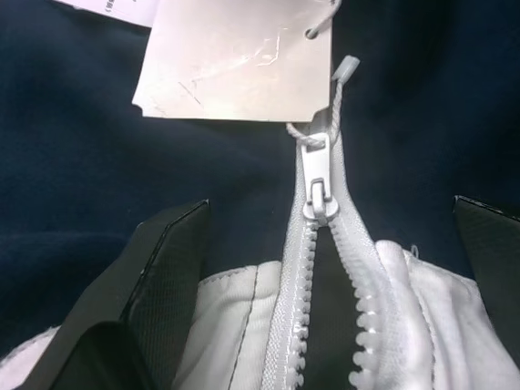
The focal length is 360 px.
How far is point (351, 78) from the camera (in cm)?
12.3
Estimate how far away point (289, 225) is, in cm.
10.4
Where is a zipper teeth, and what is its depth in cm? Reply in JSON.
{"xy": [361, 275], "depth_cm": 9.0}
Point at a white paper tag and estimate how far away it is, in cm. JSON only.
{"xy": [231, 56], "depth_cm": 12.7}
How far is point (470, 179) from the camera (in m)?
0.105
